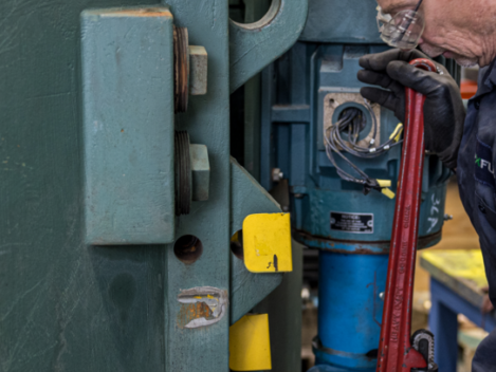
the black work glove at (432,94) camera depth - 6.0 ft
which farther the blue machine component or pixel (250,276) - the blue machine component
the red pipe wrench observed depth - 6.1 ft
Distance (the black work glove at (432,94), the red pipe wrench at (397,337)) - 1.2 ft
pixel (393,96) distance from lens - 6.1 ft
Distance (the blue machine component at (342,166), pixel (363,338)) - 0.9 ft
